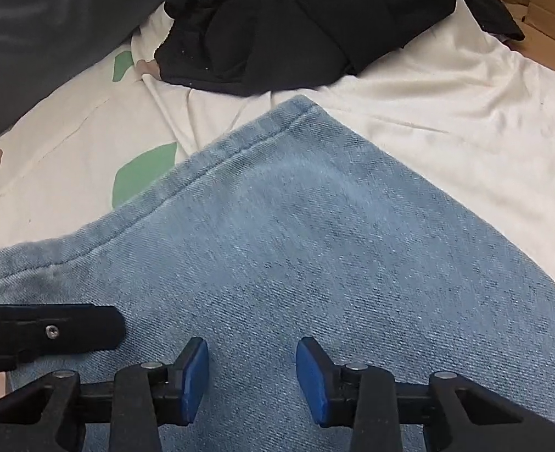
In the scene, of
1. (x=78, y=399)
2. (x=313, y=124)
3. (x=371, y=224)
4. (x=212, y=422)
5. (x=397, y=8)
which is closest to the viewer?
(x=78, y=399)

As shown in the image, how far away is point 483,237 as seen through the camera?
0.16 metres

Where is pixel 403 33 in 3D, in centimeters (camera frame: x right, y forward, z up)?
(10.6, 30.2, 16.1)

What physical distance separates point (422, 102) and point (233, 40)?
0.556 feet

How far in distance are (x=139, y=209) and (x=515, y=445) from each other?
0.19 metres

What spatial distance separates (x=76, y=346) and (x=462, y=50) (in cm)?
36.1

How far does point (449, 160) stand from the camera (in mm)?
258

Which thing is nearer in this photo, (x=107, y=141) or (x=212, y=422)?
(x=212, y=422)

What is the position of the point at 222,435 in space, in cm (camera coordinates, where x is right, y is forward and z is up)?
(-2.1, 14.2, -8.1)

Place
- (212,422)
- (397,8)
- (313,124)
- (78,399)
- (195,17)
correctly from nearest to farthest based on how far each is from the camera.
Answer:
1. (78,399)
2. (212,422)
3. (313,124)
4. (397,8)
5. (195,17)

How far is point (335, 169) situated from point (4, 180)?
301mm

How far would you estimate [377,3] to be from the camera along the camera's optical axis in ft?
0.97

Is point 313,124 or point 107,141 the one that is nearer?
point 313,124

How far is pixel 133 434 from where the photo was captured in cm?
6.1

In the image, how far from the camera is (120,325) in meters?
0.16

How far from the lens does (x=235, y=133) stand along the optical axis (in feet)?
0.72

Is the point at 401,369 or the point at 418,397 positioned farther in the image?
the point at 401,369

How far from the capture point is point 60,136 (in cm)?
33.4

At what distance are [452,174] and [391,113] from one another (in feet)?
0.22

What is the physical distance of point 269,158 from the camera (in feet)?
0.70

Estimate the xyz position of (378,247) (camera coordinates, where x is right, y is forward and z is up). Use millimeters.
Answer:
(44, 173, -9)

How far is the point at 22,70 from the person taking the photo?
1.170 feet

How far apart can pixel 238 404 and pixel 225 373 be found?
0.046 ft
